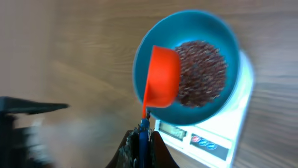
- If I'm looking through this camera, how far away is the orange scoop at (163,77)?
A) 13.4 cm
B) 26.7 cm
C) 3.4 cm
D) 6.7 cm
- A) 13.4 cm
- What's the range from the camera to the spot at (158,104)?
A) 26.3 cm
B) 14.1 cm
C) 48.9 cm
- B) 14.1 cm
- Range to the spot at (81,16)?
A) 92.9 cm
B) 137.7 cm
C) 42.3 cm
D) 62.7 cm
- D) 62.7 cm
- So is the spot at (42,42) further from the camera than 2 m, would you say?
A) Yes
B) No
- B) No
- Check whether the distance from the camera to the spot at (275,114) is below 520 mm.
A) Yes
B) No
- A) Yes
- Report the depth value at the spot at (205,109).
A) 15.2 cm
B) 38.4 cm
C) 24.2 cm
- C) 24.2 cm
